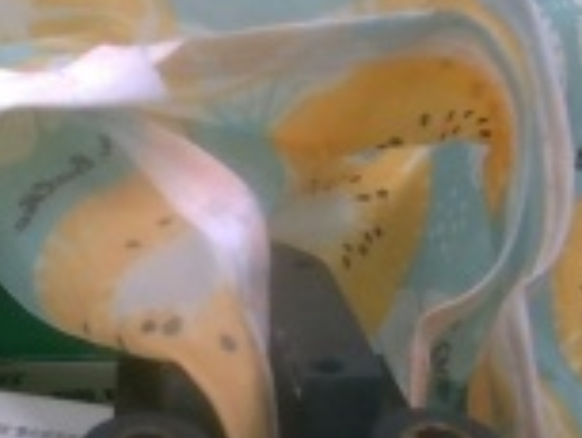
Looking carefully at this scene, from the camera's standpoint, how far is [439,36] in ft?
0.36

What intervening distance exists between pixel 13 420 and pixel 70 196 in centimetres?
3.9

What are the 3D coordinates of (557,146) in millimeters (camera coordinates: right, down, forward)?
(35, -9, 117)

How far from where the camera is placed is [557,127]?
115 millimetres

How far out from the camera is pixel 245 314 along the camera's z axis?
8.5cm

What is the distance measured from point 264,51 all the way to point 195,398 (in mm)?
45

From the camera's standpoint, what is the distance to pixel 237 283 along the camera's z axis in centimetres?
8.6

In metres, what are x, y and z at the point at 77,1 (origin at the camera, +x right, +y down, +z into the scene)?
(-0.027, -0.027, 0.101)

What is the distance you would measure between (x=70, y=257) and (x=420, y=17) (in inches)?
2.06

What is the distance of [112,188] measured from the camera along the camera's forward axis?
3.67 inches

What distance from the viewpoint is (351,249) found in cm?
14.2

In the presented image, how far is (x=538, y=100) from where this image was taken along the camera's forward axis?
0.11m

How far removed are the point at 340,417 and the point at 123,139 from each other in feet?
0.13

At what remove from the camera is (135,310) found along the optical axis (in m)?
0.09

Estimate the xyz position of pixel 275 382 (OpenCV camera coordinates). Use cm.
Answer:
(-0.2, 1.7, 8.4)

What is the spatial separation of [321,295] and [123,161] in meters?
0.03

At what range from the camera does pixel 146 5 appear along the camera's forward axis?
0.336 ft
